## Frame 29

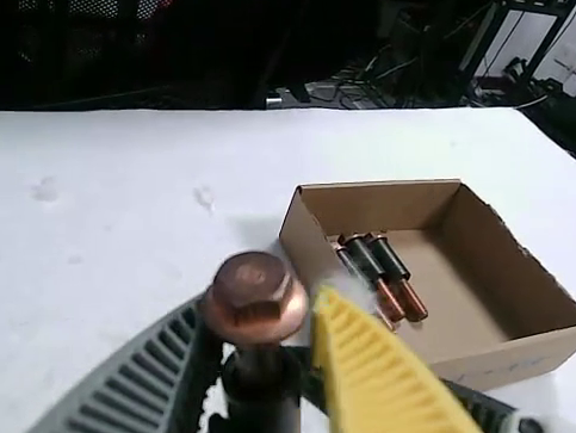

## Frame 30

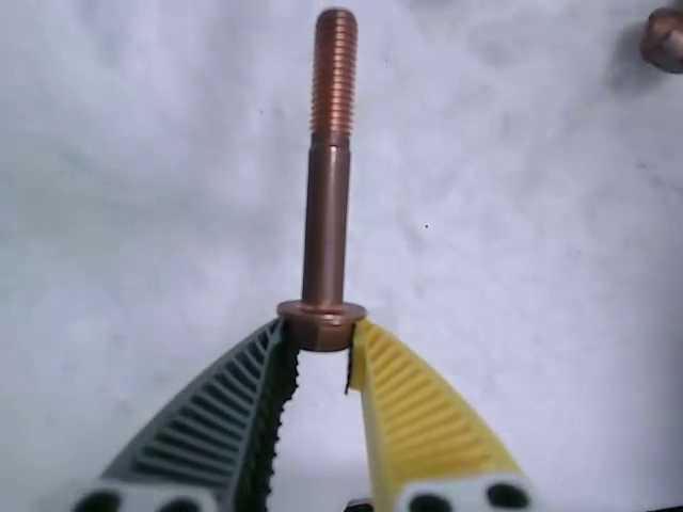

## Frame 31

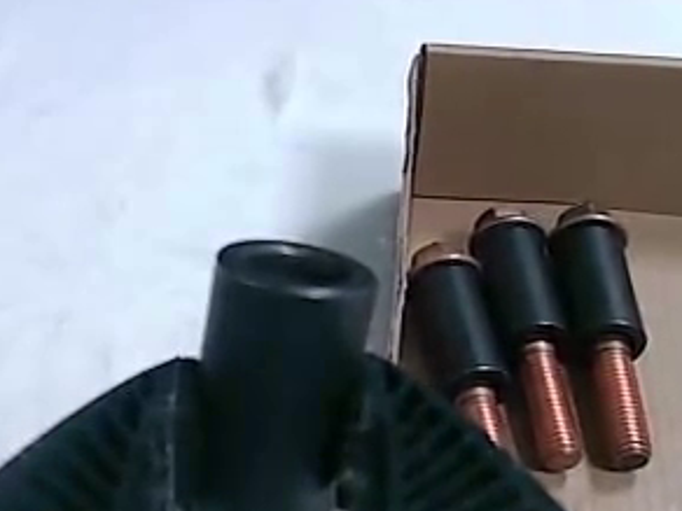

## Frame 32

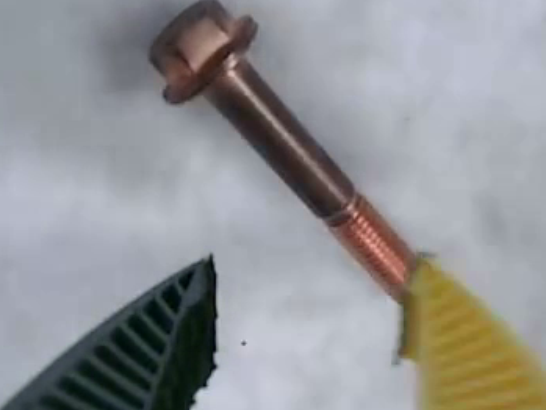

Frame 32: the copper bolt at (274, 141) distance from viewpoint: 13.1 centimeters
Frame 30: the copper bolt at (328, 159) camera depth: 11.1 centimeters
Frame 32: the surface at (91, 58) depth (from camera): 13.0 centimeters
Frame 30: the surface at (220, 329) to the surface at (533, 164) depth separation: 2.9 centimeters
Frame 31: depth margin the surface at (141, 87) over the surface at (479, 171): 4.8 centimeters
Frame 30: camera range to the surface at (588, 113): 15.1 centimeters
